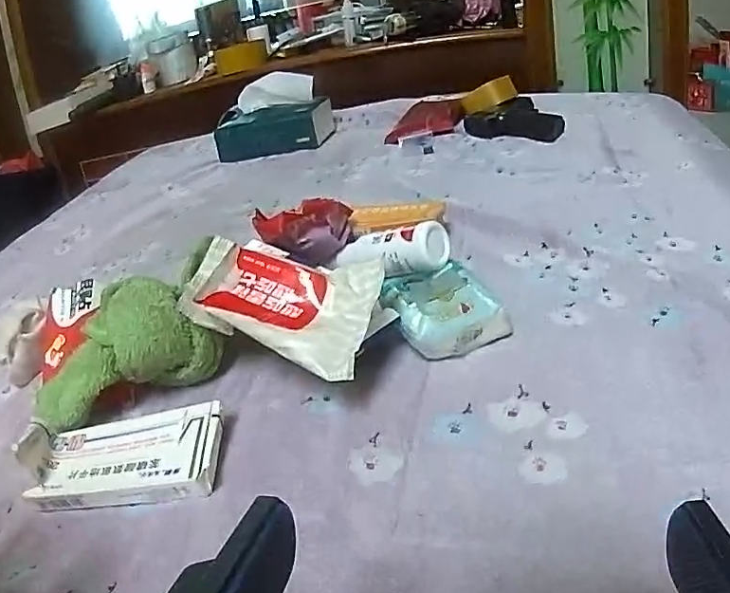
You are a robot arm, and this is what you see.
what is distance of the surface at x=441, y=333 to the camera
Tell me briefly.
Looks like 291 mm.
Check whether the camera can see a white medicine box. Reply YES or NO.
YES
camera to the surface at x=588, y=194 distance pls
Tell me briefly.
Approximately 457 mm.
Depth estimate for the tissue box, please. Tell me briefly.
Around 730 mm.
